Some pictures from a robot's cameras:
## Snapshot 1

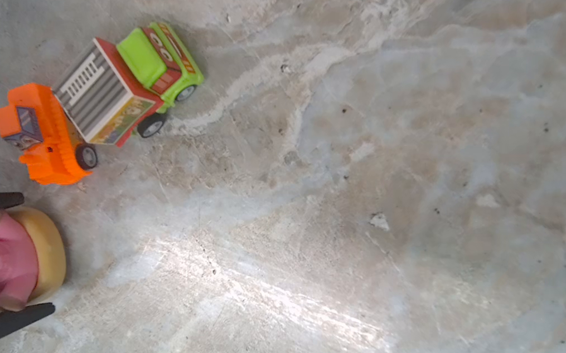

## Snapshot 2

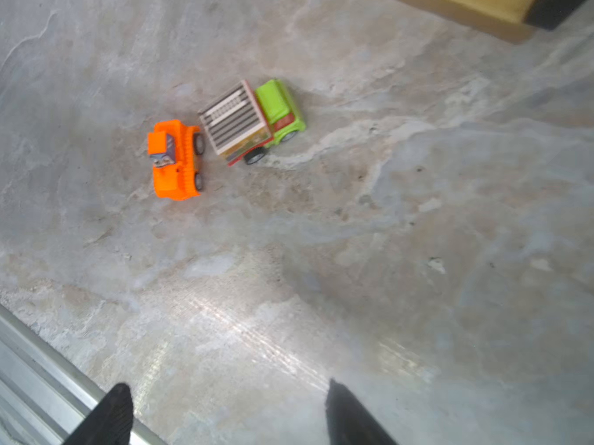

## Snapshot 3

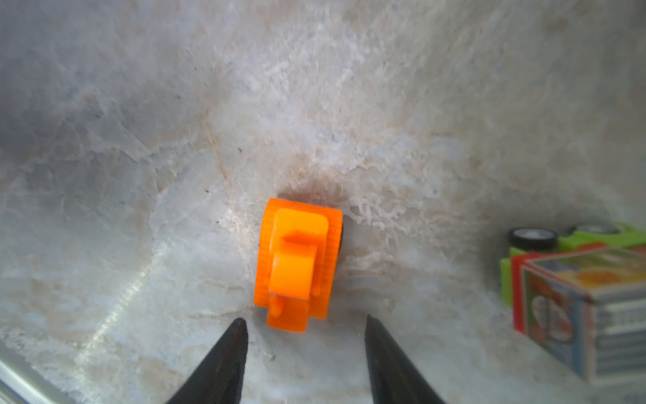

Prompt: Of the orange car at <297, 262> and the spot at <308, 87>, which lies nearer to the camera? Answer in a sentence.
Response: Of the two, the orange car at <297, 262> and the spot at <308, 87>, the one nearest the camera is the orange car at <297, 262>.

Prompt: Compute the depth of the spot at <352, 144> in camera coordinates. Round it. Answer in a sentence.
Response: From the lens, the spot at <352, 144> is about 9 centimeters away.

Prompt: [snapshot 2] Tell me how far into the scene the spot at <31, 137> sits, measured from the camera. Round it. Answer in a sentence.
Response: The spot at <31, 137> sits 20 centimeters from the camera.

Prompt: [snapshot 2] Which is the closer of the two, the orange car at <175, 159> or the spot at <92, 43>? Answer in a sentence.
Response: Comparing the orange car at <175, 159> and the spot at <92, 43>, the smaller distance from the camera belongs to the orange car at <175, 159>.

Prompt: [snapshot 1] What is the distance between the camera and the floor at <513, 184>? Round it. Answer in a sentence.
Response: The scene depth at the floor at <513, 184> is 15 centimeters.

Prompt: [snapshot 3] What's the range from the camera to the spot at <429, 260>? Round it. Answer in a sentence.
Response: The scene depth at the spot at <429, 260> is 10 centimeters.

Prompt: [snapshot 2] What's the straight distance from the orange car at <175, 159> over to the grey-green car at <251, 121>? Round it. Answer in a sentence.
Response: The orange car at <175, 159> and the grey-green car at <251, 121> are 5 centimeters apart.

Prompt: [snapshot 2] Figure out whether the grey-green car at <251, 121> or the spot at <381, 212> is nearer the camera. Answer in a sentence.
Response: Between the spot at <381, 212> and the grey-green car at <251, 121>, the one more in the foreground is the grey-green car at <251, 121>.

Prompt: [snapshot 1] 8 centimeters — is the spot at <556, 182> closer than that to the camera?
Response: No.

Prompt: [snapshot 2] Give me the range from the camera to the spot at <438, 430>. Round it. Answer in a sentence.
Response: Relative to the camera, the spot at <438, 430> sits at a depth of 17 centimeters.

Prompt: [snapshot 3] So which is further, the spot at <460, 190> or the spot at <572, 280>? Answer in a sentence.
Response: Of the spot at <460, 190> and the spot at <572, 280>, the one sitting further away is the spot at <460, 190>.

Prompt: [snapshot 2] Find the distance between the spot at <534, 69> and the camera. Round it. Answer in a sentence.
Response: The distance between the lens and the spot at <534, 69> is 17 centimeters.

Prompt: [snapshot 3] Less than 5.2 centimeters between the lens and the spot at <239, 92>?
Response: No.

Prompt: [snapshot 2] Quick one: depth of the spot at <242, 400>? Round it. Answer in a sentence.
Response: Looking through the camera, the spot at <242, 400> is about 18 centimeters away.

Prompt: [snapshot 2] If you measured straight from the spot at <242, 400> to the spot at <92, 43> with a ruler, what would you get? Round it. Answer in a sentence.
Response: A string stretched from the spot at <242, 400> to the spot at <92, 43> would measure 26 centimeters.

